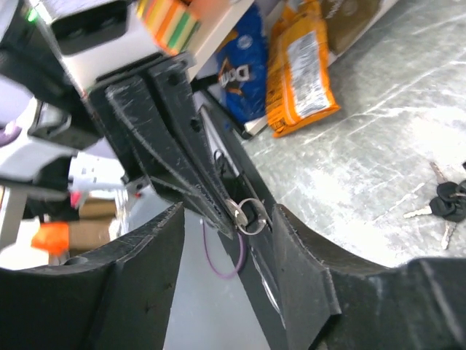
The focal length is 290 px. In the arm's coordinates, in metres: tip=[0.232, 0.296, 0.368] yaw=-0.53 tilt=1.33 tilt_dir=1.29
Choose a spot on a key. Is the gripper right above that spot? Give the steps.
Key: at (439, 208)
Spot straight below the gripper: (419, 251)
Error right in the picture: about 0.036 m
Error up in the picture: about 0.052 m
Picture right, in the arm's axes = (cos(yaw), sin(yaw)) = (cos(-0.53), sin(-0.53)) = (0.863, -0.506)
Picture up, in the arm's axes = (-sin(yaw), cos(yaw)) = (0.506, 0.863)
Move = error right * picture right + error up * picture up = 0.036 * (0.863, -0.506) + 0.052 * (0.506, 0.863) = (0.057, 0.027) m
New position = tip + move = (0.232, 0.296) + (0.057, 0.027) = (0.289, 0.323) m
Distance to move = sqrt(0.057^2 + 0.027^2) = 0.063 m
Lined up (within 0.02 m)? 0.063 >= 0.02, so no
